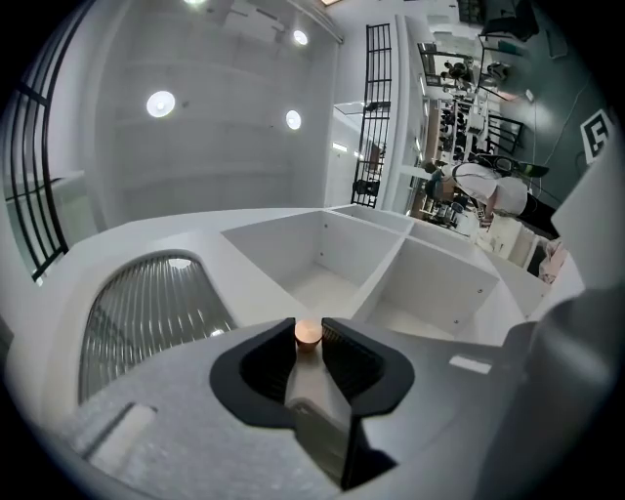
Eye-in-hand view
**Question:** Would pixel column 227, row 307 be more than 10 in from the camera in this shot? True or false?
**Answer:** False

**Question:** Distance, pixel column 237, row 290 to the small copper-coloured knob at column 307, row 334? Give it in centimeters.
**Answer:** 9.0 cm

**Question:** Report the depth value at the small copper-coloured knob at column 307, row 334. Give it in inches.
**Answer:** 4.1 in

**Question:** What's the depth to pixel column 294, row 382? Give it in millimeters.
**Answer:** 88 mm

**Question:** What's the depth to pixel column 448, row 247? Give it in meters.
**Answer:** 0.515 m

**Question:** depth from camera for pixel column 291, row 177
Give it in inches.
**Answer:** 208.5 in

